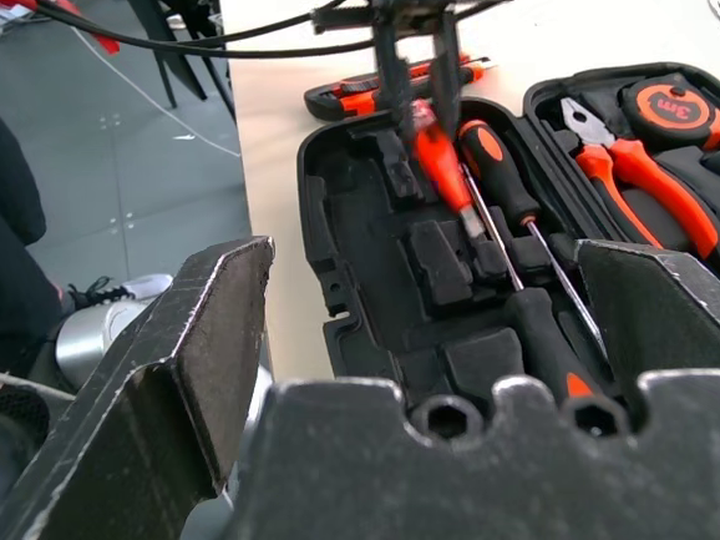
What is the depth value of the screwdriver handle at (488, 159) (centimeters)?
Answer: 29.1 cm
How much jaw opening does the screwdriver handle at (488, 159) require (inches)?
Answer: 0.8 in
